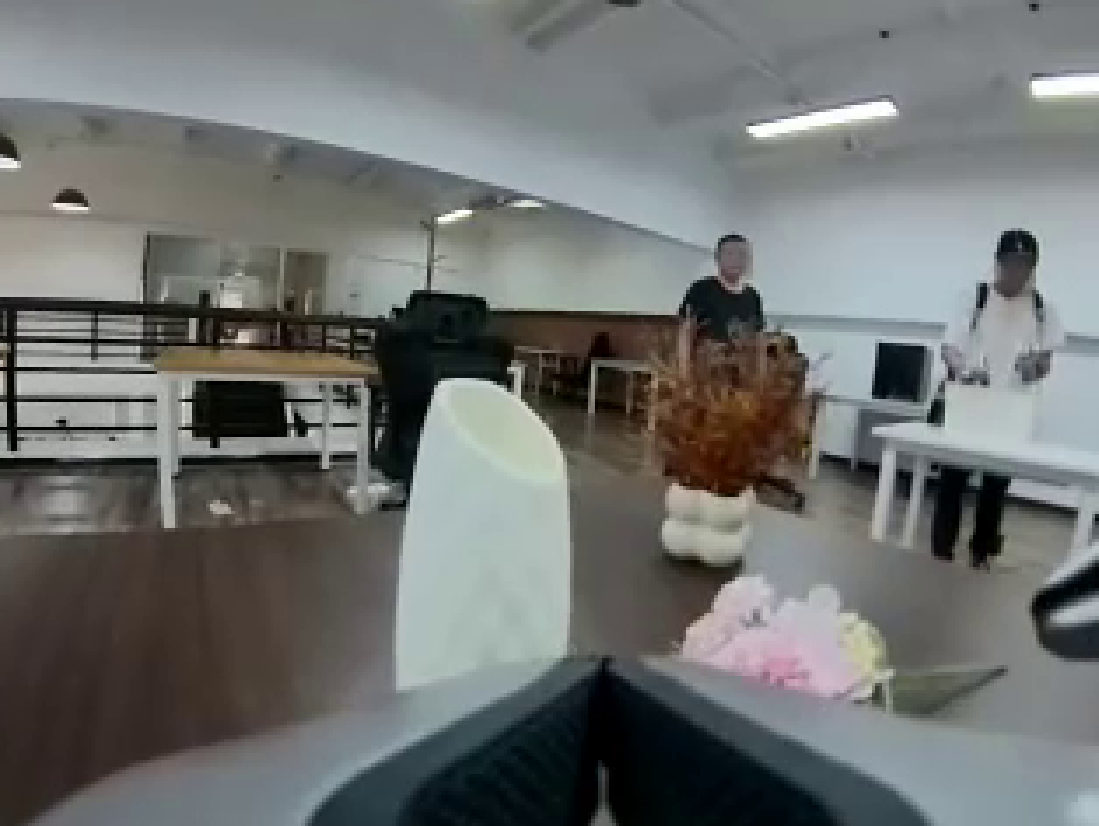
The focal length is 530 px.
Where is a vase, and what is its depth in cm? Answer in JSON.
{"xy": [488, 533], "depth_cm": 18.1}
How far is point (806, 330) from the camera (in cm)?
482.6
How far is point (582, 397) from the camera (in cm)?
626.0
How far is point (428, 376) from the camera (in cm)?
186.4
